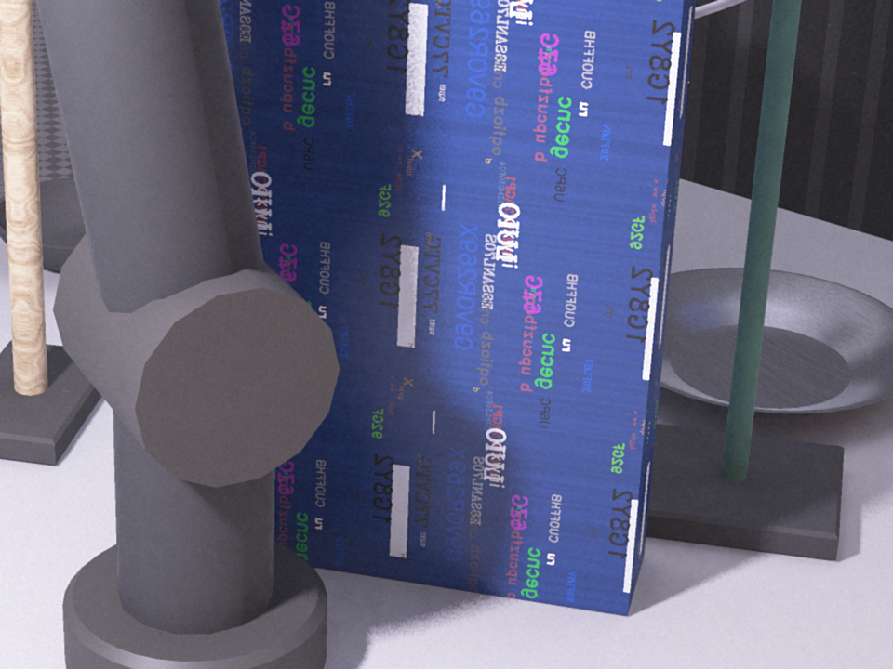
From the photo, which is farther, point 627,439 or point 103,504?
point 103,504

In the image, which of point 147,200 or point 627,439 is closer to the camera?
point 147,200

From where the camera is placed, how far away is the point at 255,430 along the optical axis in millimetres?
889

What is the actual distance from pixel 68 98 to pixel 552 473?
286 millimetres

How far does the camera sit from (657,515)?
107.7cm

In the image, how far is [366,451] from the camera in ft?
3.333

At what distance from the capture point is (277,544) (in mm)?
1001

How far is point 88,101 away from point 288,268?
0.178 meters

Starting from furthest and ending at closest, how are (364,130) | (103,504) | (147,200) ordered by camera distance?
(103,504), (364,130), (147,200)

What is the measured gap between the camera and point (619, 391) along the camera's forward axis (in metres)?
0.976

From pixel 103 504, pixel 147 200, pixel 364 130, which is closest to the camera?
pixel 147 200

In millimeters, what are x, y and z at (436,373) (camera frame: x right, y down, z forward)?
(-4, 17, 991)

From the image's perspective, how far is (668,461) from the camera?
1.120 m

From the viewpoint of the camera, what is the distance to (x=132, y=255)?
85.9 cm

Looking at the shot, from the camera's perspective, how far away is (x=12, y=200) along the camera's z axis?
3.630 ft

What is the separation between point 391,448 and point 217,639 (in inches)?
5.01

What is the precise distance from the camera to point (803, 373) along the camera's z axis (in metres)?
1.232

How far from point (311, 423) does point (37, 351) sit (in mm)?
288

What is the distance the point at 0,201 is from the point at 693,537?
482mm

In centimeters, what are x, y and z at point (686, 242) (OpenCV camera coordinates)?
(14.4, -5.6, 138.9)

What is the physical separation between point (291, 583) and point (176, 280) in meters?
0.171

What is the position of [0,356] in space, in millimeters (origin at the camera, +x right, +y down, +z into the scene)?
(-229, 11, 1189)
